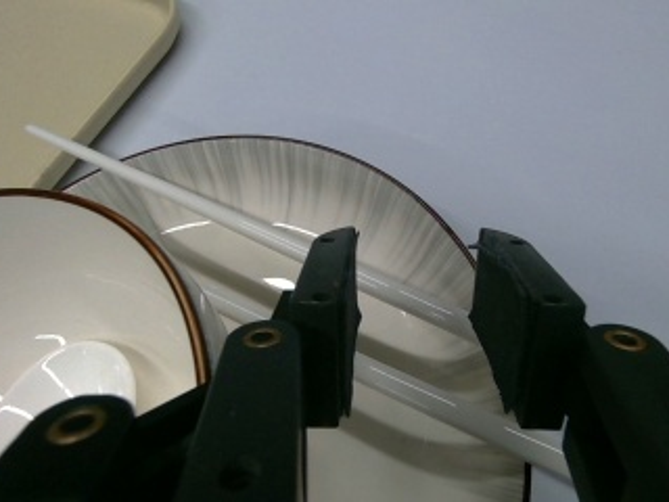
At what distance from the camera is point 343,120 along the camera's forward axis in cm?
26.5

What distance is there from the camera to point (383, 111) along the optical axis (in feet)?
0.871

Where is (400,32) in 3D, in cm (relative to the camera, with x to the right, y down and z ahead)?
(4.4, -14.3, 29.4)

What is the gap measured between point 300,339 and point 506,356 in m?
0.040

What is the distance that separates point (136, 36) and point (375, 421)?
29.2 cm

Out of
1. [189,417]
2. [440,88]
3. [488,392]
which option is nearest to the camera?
[189,417]

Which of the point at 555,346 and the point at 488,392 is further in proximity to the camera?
the point at 488,392

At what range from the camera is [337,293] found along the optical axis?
0.080 m

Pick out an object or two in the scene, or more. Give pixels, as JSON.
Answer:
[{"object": "plate", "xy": [396, 199]}]

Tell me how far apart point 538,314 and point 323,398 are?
4.0cm

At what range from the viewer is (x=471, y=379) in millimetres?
187

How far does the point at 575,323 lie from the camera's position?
72 mm

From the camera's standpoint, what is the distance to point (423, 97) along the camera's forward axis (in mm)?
268

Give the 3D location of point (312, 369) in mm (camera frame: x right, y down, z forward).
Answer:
(-4, 21, 80)

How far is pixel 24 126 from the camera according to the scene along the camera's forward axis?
0.289 meters

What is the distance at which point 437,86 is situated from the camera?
0.271 m

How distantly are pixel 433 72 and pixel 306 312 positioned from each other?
0.242 m

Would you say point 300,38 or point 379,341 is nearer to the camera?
point 379,341
